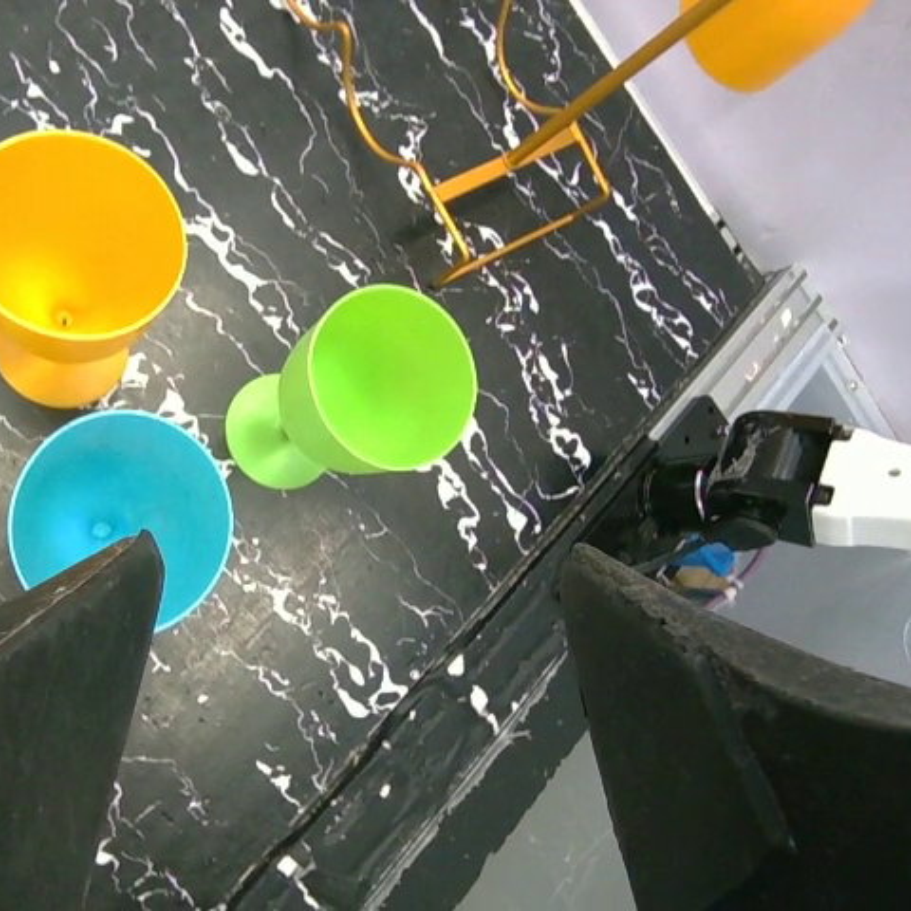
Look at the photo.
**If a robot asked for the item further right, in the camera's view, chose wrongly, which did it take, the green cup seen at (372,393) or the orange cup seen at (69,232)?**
the orange cup

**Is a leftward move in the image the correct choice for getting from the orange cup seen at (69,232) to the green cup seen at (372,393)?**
no

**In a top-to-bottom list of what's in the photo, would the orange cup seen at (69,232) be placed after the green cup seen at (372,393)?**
no

